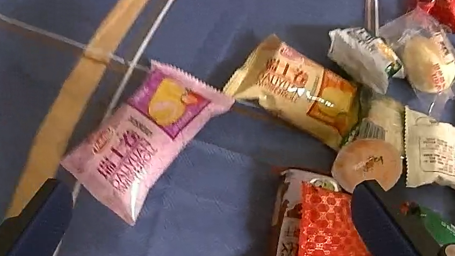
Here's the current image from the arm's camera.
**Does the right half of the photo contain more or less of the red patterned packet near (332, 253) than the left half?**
More

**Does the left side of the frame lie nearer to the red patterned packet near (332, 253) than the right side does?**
No

